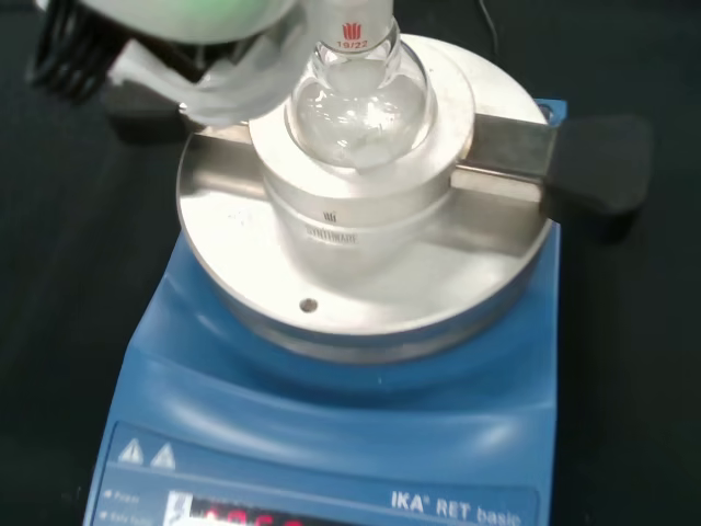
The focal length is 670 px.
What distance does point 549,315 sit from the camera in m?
0.262

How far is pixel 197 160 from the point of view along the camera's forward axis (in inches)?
10.43

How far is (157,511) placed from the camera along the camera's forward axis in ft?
0.771

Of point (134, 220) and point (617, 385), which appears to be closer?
point (617, 385)

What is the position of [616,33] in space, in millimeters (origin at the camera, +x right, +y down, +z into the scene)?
(159, -140, 410)

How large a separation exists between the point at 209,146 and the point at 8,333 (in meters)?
0.150

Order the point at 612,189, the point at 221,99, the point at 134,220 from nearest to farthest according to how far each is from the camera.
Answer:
the point at 221,99 → the point at 612,189 → the point at 134,220

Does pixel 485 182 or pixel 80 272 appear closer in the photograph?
pixel 485 182

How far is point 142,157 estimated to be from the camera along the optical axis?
0.380 metres

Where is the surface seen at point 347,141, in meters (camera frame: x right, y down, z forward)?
(-0.002, -0.040, 0.218)

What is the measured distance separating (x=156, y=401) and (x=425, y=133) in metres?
0.141

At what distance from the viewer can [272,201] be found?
0.248 m

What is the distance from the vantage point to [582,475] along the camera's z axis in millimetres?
280

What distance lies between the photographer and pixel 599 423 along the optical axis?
0.291 metres

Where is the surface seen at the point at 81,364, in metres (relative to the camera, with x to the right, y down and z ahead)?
(-0.128, 0.047, 0.317)

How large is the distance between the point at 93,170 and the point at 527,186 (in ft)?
0.833

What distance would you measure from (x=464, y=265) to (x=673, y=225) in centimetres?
15.7

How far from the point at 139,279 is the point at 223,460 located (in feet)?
0.430

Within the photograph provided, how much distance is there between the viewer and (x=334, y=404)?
0.820 feet

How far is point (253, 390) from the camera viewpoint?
25.4 cm

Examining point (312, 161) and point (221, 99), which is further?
point (312, 161)

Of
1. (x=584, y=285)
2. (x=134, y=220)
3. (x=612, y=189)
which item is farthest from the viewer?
(x=134, y=220)

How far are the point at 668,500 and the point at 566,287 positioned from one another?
0.102m
